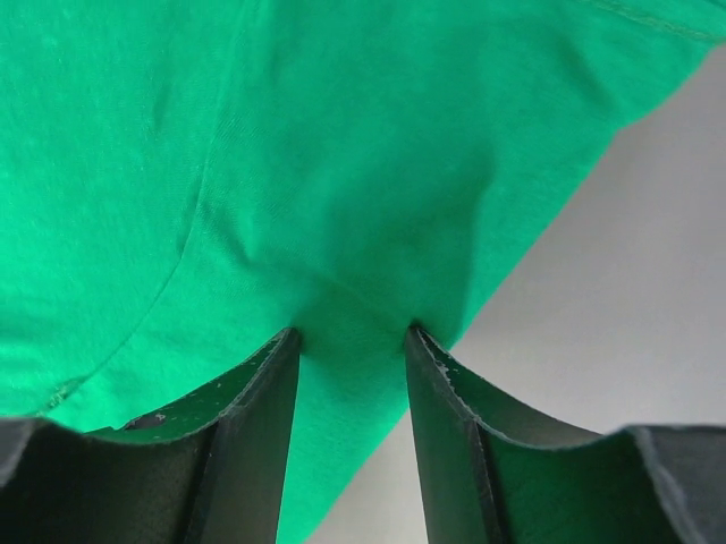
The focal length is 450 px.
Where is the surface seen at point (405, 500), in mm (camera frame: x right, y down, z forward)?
(18, 93, 182)

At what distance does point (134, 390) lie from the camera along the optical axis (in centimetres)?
17.0

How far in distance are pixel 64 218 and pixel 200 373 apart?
0.071m

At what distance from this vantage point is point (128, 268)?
15.4 cm

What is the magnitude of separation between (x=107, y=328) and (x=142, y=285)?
0.025 meters

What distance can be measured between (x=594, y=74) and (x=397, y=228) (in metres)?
0.065

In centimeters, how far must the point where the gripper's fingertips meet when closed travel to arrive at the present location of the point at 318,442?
5.1

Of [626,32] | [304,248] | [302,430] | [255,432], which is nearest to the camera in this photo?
[255,432]

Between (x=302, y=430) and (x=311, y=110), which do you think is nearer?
(x=311, y=110)

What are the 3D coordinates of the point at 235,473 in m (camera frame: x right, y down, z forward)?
(-0.021, 0.032, 0.072)

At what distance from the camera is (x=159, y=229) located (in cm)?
14.7

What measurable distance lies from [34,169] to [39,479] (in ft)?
0.483

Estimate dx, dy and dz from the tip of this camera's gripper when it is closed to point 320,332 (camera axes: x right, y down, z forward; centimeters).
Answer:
(-1.1, -0.1, 0.2)

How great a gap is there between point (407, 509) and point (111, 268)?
5.88 inches

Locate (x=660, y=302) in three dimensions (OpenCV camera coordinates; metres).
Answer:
(0.093, 0.008, 0.138)

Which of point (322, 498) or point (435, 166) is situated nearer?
point (435, 166)

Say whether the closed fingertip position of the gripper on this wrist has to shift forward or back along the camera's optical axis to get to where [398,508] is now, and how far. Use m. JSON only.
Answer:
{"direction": "forward", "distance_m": 0.036}

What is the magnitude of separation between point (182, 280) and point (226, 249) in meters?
0.021

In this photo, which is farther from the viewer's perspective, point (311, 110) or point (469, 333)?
point (469, 333)

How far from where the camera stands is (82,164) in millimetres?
142

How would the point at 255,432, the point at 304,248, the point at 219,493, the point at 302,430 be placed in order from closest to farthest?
the point at 219,493, the point at 255,432, the point at 304,248, the point at 302,430

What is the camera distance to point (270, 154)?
132 millimetres

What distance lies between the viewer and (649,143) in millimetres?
119

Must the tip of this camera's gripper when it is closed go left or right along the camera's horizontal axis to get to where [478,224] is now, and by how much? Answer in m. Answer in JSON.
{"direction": "right", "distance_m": 0.037}

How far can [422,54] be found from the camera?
0.374 ft

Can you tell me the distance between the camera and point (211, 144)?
0.441 ft

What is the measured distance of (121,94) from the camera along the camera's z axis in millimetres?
133
